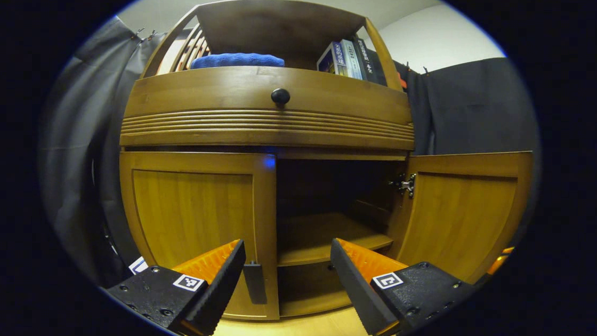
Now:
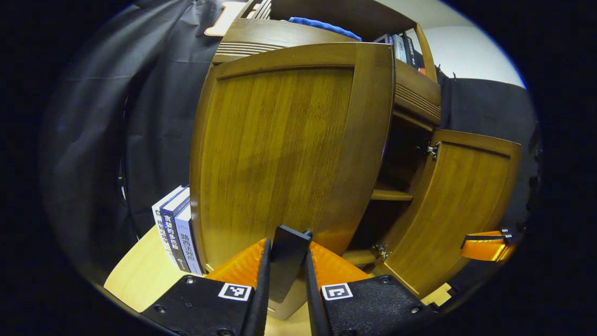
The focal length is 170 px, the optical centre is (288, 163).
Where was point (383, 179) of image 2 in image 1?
[359, 219]
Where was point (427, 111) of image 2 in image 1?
[392, 138]
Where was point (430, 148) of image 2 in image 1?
[405, 182]
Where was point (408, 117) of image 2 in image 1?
[362, 155]
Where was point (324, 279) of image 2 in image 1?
on the gripper
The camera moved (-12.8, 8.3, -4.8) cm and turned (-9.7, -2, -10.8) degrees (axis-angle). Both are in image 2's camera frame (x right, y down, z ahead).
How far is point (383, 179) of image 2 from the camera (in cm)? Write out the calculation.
Same point in image 1: (359, 219)
Lens distortion: too large to triangulate
Estimated depth: about 50.5 cm
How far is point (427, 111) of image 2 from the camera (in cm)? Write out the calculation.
Same point in image 1: (392, 138)
Lens distortion: too large to triangulate
Estimated depth: about 28.4 cm
